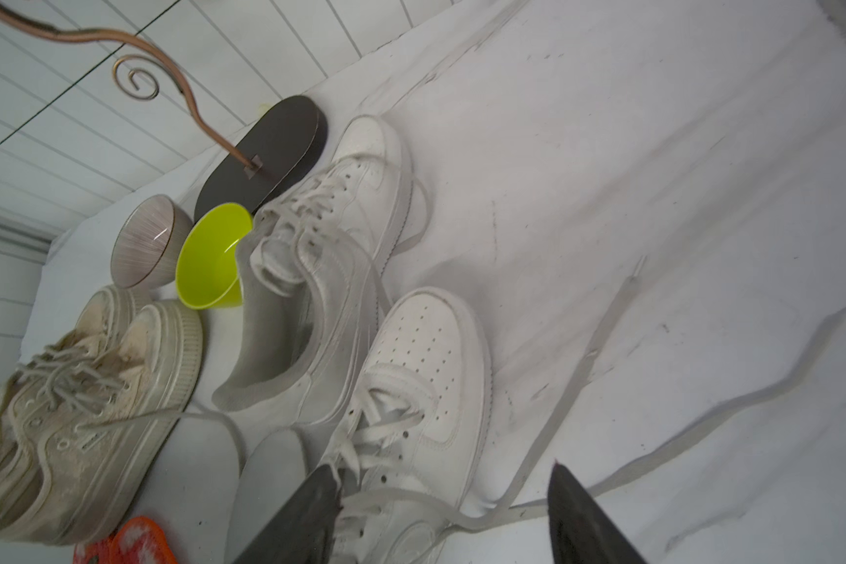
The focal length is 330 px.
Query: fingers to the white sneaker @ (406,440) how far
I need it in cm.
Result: 11.7 cm
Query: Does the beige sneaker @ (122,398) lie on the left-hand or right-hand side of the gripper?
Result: left
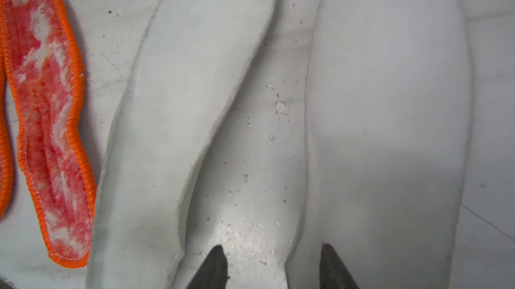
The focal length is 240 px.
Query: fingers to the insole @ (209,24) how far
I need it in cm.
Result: 14.1 cm
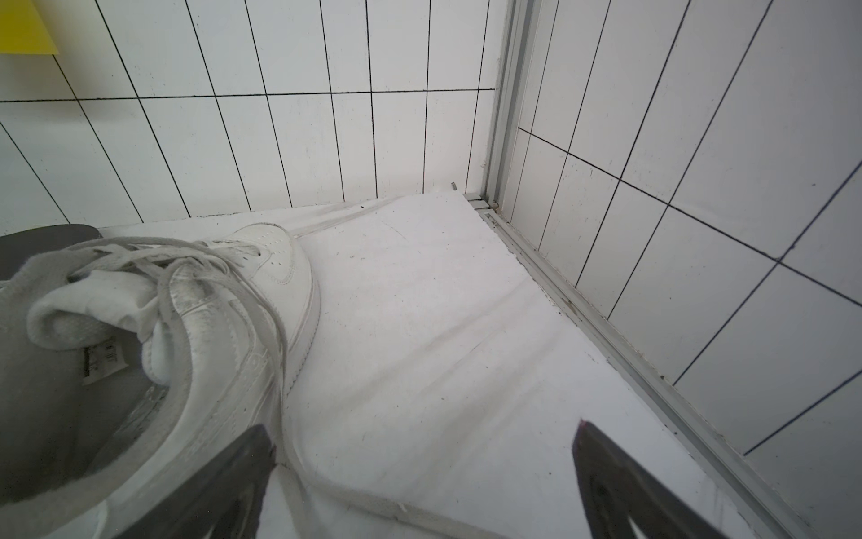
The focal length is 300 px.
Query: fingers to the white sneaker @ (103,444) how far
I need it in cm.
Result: 18.6 cm
